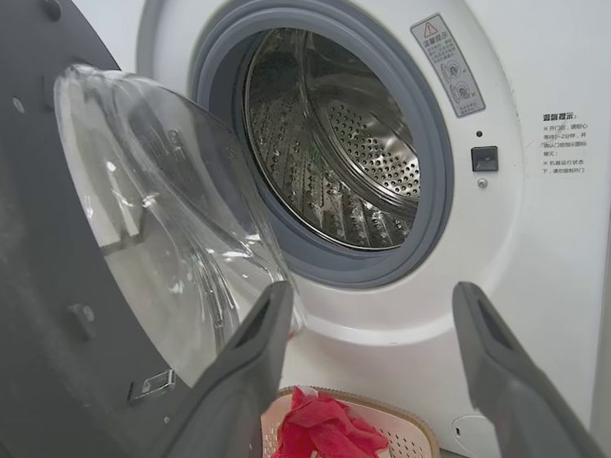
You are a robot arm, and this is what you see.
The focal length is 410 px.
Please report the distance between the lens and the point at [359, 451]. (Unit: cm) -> About 43.0cm
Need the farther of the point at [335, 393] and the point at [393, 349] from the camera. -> The point at [335, 393]
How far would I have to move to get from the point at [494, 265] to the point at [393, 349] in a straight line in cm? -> About 18.0cm
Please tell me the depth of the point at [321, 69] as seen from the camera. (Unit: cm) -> About 68.0cm
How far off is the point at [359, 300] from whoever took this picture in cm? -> About 49.4cm
